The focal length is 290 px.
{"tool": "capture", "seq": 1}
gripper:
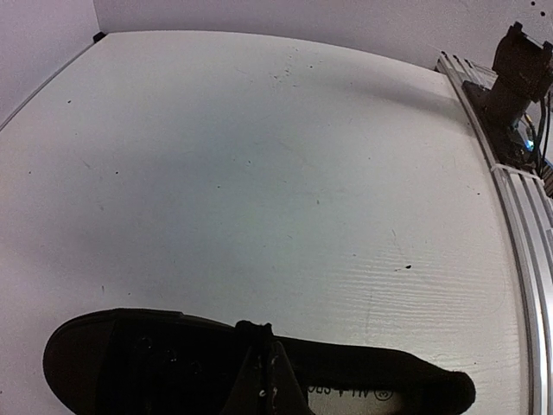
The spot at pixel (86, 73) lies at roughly 40.4 centimeters from the camera.
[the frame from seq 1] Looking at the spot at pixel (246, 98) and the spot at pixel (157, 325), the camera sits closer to the spot at pixel (157, 325).
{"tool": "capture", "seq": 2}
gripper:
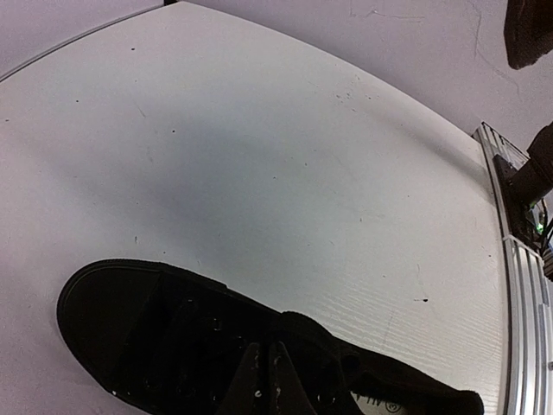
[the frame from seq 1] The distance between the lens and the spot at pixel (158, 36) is 48.0 centimeters.
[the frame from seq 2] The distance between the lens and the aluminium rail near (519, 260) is 28.4 centimeters.
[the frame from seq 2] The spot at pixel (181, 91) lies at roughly 32.0 centimeters from the camera.
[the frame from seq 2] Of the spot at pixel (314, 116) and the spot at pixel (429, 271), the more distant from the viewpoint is the spot at pixel (314, 116).
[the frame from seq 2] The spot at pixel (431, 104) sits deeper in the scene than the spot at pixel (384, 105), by 8.5 centimeters.
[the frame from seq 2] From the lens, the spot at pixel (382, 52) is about 48.8 centimeters away.
